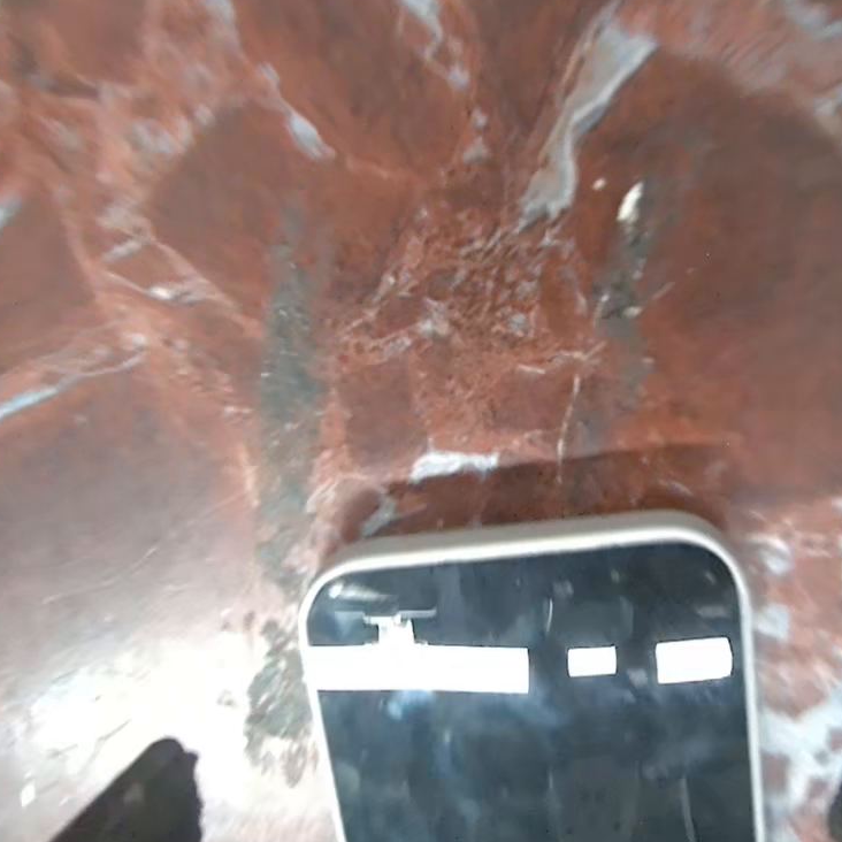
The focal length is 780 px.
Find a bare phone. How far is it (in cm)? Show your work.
Position in the image: (533, 660)
Edge pixels: (335, 790), (758, 762)
Size in pixels = sqrt((758 - 335)^2 + (790 - 762)^2) = 424 px
Physical size: about 7.1 cm
Distance = focal length * physical size / size in pixels = 780 * 7.1 / 424 = 13.1 cm
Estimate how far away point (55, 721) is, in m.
0.141
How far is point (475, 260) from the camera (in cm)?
12.2
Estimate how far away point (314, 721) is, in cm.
13.0
